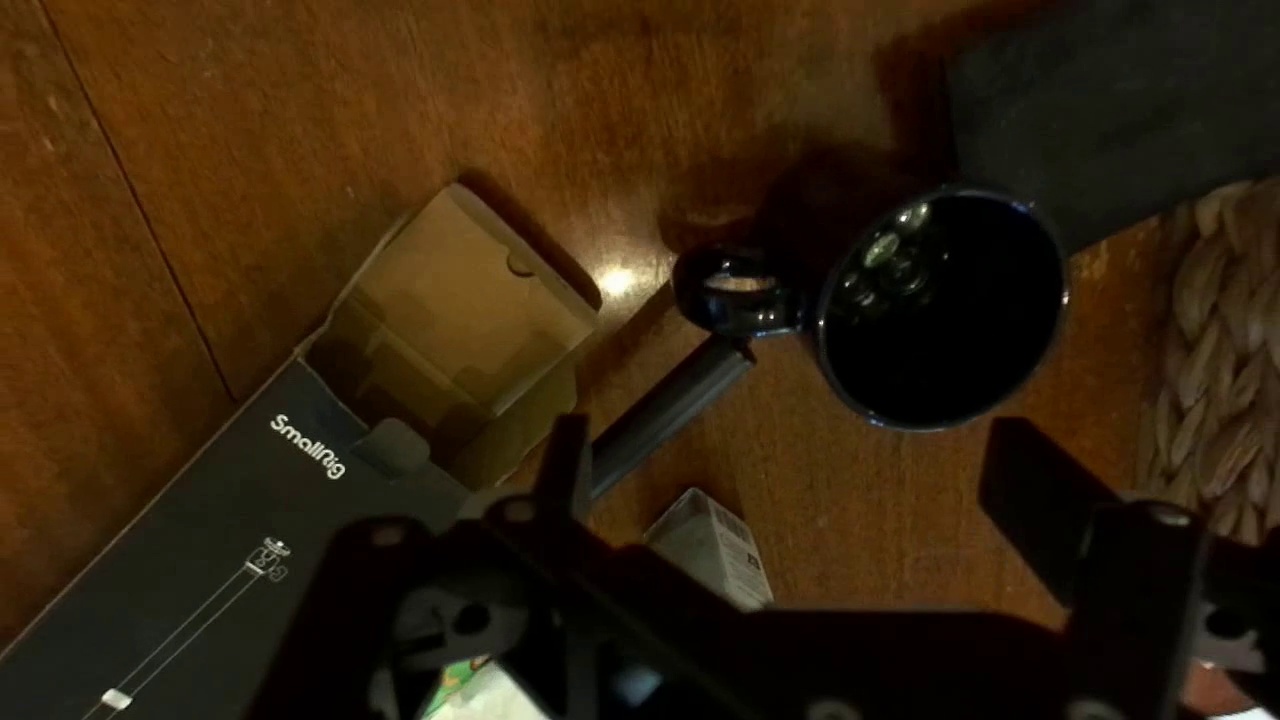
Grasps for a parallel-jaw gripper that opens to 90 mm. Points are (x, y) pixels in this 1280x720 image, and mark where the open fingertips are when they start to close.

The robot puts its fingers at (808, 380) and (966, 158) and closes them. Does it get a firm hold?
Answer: Yes

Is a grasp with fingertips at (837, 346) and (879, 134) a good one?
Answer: Yes

